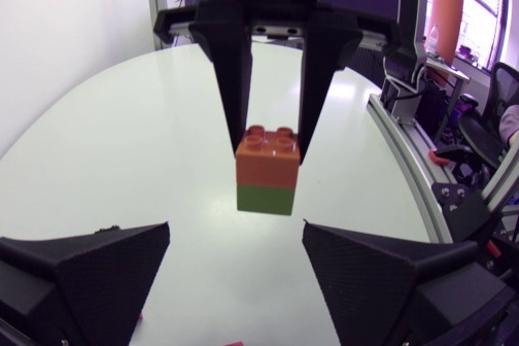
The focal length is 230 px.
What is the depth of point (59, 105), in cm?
53.5
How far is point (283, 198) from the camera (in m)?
0.121
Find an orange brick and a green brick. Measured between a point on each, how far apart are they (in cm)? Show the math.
Orange brick: pixel (269, 150), depth ~ 11.3 cm
Green brick: pixel (269, 200), depth ~ 12.4 cm
Offset in the image plane ~ 2.6 cm
Depth offset = 12.4 - 11.3 = 1.1 cm
Straight-line distance = sqrt(offset in the image plane**2 + depth offset**2) = sqrt(2.6**2 + 1.1**2) = 2.8 cm
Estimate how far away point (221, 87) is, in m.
0.118
